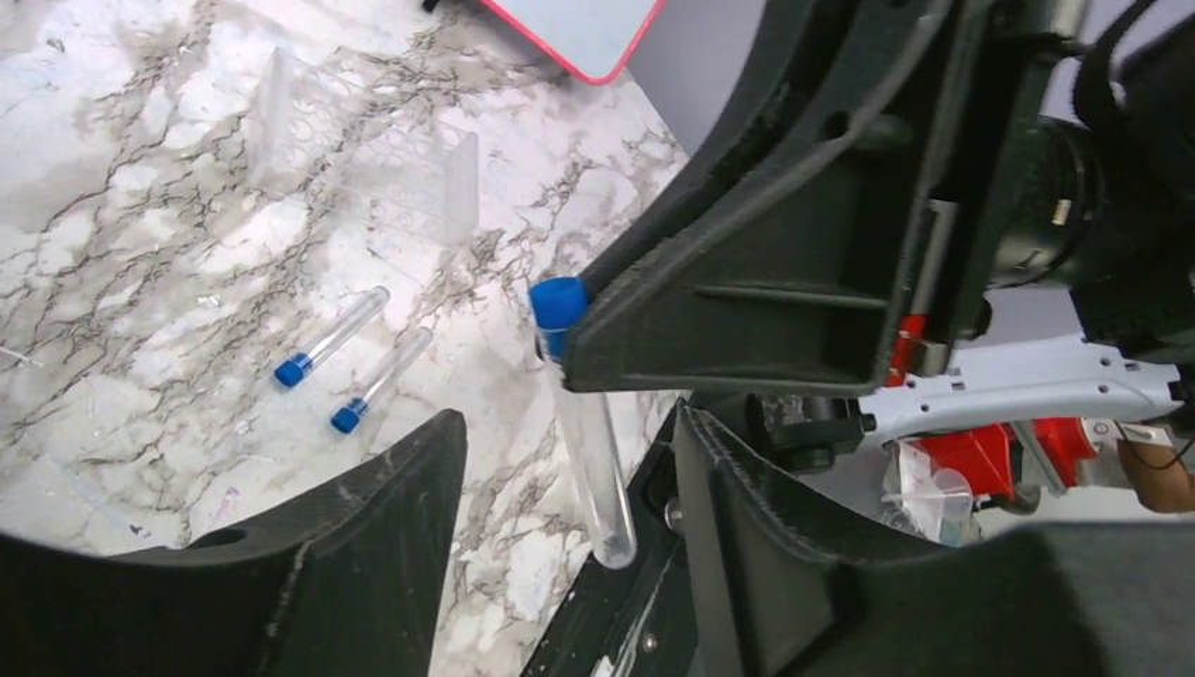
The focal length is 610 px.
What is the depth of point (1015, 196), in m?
0.144
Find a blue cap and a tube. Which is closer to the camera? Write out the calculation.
Blue cap: at (558, 295), depth ≈ 14.1 cm
Tube: at (309, 356), depth ≈ 33.2 cm
Comparison: 14.1 < 33.2
Closer: blue cap
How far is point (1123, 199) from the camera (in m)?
0.180
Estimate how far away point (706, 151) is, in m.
0.161
